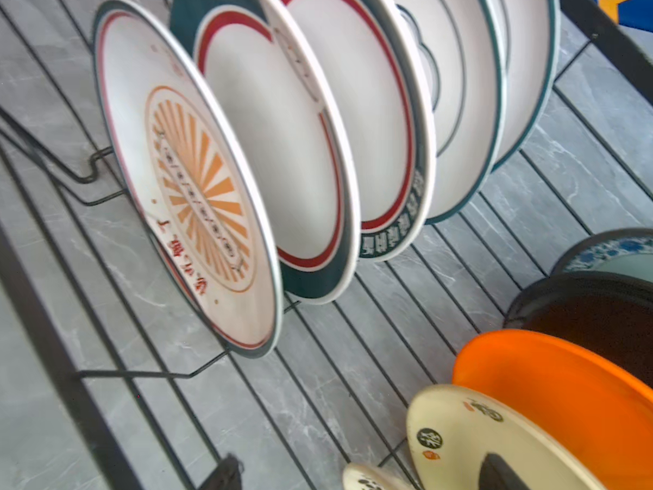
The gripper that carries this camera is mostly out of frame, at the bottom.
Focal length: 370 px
Input: Are the gripper and the rack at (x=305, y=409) aligned to within 0.05 m? Answer in JSON.
Output: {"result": false}
Input: End effector frame, image vertical: up or down toward the sunburst-patterned plate at (x=181, y=158)? Answer in JSON.
Output: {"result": "up"}
Input: State the distance between the gripper fingertips and the cream plate at (x=464, y=427). [m] Answer in JSON.
Output: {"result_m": 0.114}
Input: How far does the camera sit from the rack? [m] Answer in JSON.
Output: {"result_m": 0.264}
Input: My fingers vs the orange plate at (x=594, y=407): how far apart, left to right? [m] Answer in JSON. Count right as positive.
Output: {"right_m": 0.117}
Input: how far ahead of the gripper tips is the orange plate at (x=594, y=407) along its axis
[m] Answer in JSON.
Output: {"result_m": 0.071}
Input: is the sunburst-patterned plate at (x=181, y=158) more right than the gripper fingers
Answer in JSON.
Output: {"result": false}
Input: What forward distance along the approach axis separates the fingertips from the sunburst-patterned plate at (x=181, y=158)? [m] Answer in JSON.
Output: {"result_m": 0.133}
